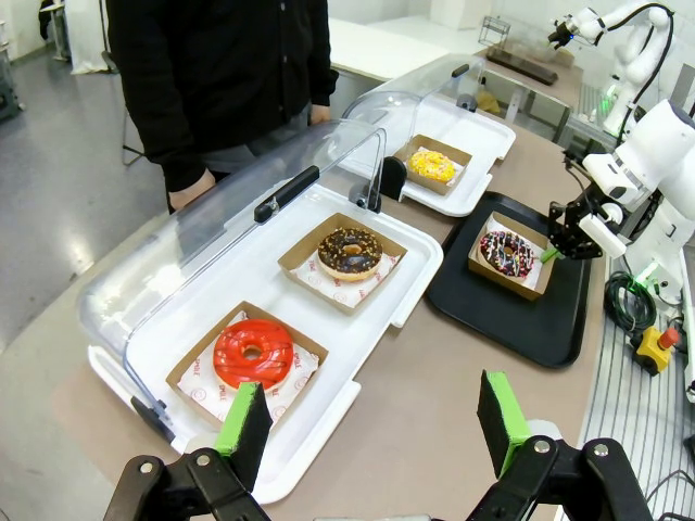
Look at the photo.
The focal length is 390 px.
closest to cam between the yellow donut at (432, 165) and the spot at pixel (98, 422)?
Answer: the spot at pixel (98, 422)
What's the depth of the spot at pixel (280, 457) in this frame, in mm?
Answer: 384 millimeters
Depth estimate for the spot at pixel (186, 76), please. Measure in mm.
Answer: 547 millimeters
